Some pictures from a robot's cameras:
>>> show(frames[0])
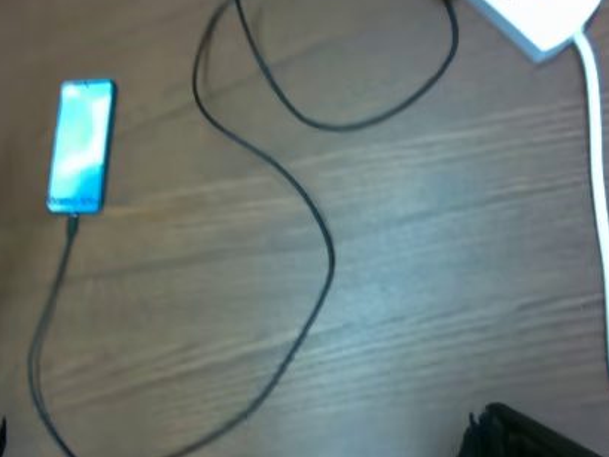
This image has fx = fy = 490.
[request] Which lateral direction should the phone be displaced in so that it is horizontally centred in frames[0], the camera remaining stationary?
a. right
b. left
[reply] a
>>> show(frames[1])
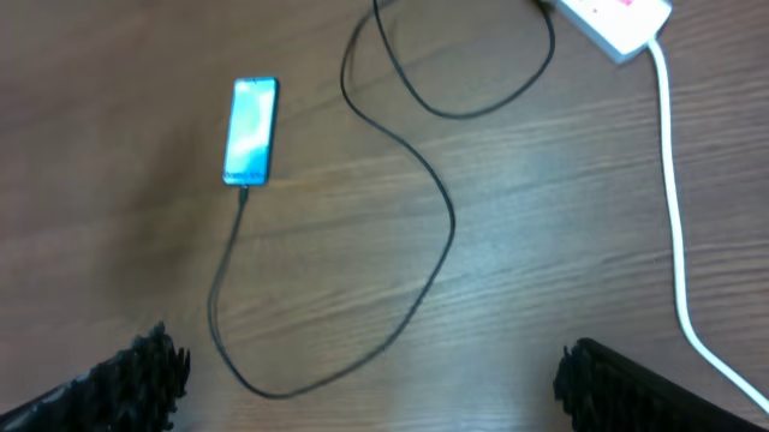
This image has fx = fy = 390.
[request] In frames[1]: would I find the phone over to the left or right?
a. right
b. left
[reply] b
